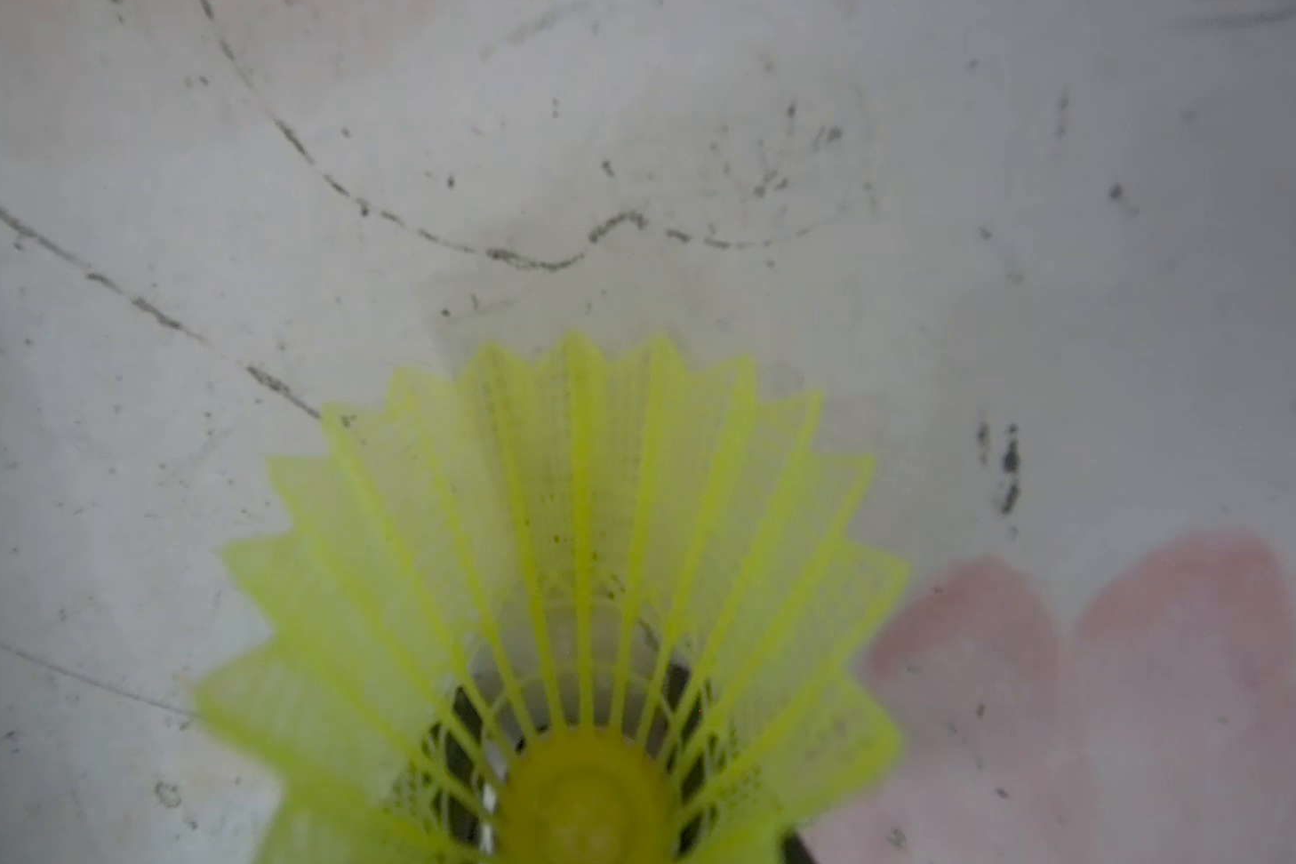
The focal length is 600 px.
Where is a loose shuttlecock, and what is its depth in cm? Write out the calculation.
Position in the image: (575, 596)
Edges: (268, 627), (879, 627)
Size in the image = 879 − 268 = 611 px
Actual size ≈ 9.8 cm
Distance = focal length × actual size ÷ size in the image = 600 × 9.8 ÷ 611 = 9.6 cm
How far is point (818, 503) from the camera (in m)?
0.091
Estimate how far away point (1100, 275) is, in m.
0.083
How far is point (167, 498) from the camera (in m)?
0.096
